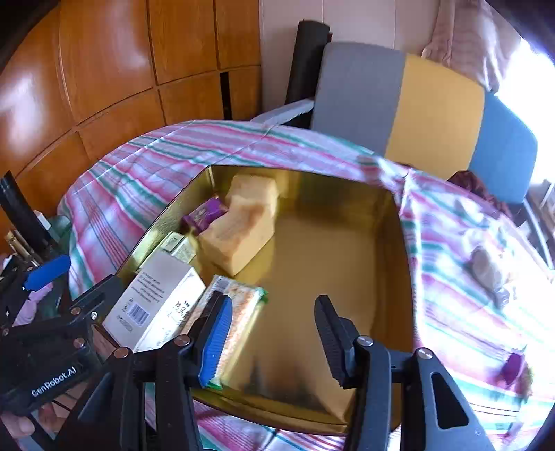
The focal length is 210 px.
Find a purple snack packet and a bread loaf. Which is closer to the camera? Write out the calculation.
Purple snack packet: at (205, 217), depth ≈ 25.6 cm
Bread loaf: at (243, 229), depth ≈ 21.8 cm
Depths: 21.8 < 25.6
Closer: bread loaf
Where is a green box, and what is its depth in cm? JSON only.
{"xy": [179, 246], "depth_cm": 22.2}
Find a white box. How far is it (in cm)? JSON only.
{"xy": [156, 309], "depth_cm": 14.7}
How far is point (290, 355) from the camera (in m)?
0.177
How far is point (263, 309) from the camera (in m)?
0.209
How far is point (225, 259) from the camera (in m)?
0.206
